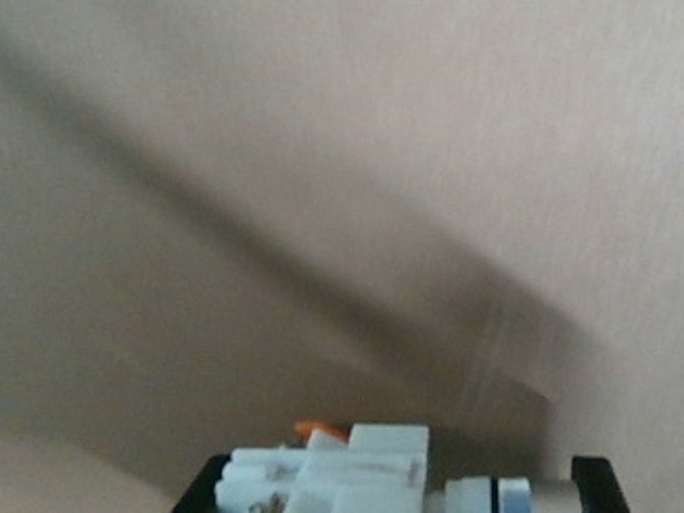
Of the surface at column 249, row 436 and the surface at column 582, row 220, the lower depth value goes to the surface at column 582, row 220.
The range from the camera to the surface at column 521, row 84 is 13.3 cm.
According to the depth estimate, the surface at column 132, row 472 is 16.6 cm from the camera.
